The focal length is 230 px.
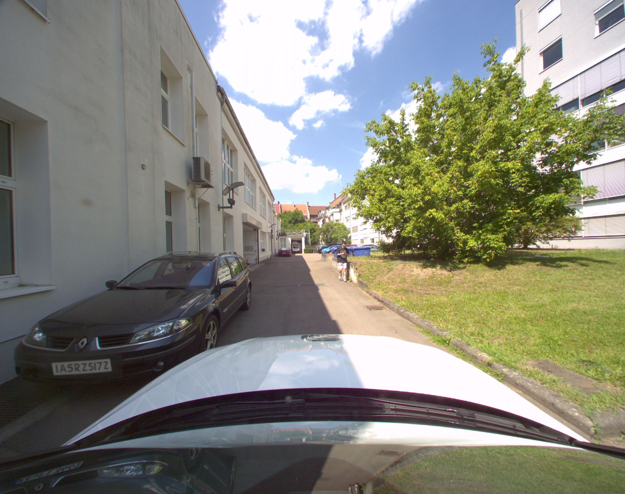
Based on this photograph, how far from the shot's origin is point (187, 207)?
290 inches

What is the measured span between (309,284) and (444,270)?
5.13 meters

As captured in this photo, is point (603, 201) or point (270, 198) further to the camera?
point (270, 198)

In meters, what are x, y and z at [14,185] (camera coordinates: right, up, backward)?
(-4.12, 0.81, -3.19)

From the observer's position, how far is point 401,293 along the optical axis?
6659 millimetres

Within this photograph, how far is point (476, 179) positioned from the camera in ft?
24.8

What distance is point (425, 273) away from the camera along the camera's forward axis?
314 inches

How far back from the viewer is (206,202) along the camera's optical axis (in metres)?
9.02

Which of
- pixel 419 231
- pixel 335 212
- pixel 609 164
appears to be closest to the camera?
pixel 419 231

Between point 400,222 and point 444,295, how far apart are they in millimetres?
4794

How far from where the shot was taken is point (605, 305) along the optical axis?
4.45 m

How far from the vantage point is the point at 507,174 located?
7778 millimetres

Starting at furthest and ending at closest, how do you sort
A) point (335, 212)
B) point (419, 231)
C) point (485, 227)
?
point (335, 212)
point (419, 231)
point (485, 227)

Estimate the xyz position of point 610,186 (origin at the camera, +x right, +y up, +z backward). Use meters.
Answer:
(17.33, 3.46, -13.79)

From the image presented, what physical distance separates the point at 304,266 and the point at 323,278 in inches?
265

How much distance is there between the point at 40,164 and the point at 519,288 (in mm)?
9572

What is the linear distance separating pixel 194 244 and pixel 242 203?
8025mm

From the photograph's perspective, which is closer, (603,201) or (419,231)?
(419,231)

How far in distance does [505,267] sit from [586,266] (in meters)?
2.17

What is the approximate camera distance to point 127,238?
4.65 meters

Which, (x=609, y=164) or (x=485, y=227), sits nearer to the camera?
(x=485, y=227)

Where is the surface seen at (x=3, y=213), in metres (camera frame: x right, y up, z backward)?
(-4.43, 0.45, -3.31)

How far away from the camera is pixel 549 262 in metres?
7.96
